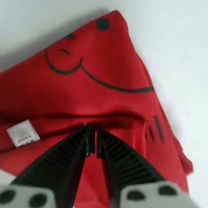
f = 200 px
From this vantage point, how far off is the white label @ (23, 133) (inches)? 5.6 inches.
Please tell me the depth of the spot at pixel (110, 94) as seen from the camera. In inches, please. 5.7 inches.
Distance, the white label @ (23, 133) to the spot at pixel (110, 94) (inches)? 2.7 inches.
How far back from the lens is the spot at pixel (192, 144) (inches)? 7.6 inches.
Say how far the spot at pixel (162, 23) is from the spot at pixel (35, 83). In inches, please. 4.5 inches.
Guess how far the spot at pixel (162, 23) is from the lens. In inches, please. 6.5 inches.
Estimate how far from the lens the spot at pixel (183, 20) is. In inches, please. 6.6 inches.
